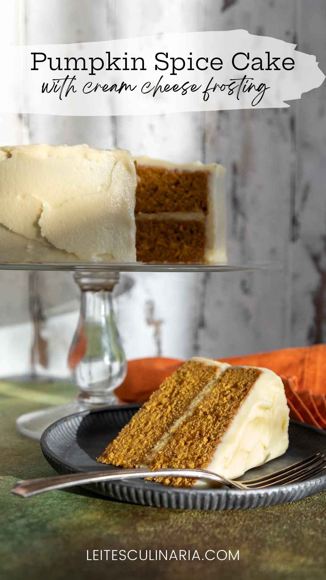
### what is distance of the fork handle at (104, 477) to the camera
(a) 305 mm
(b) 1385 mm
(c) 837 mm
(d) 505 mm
d

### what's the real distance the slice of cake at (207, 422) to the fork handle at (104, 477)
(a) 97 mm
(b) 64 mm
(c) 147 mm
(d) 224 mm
a

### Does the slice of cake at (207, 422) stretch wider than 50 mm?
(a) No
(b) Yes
b

